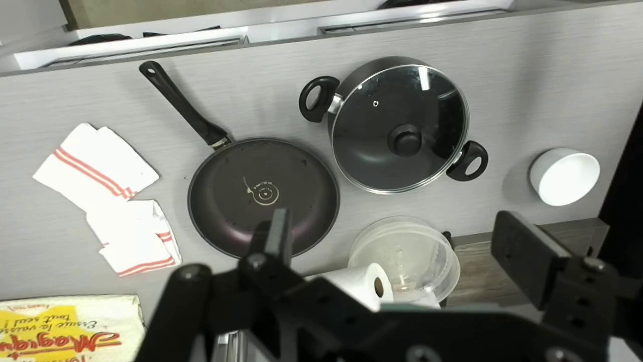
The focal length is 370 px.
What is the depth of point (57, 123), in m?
0.684
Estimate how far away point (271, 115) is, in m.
0.715
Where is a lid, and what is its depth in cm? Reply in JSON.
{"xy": [400, 126], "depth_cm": 64.2}
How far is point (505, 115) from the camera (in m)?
0.769
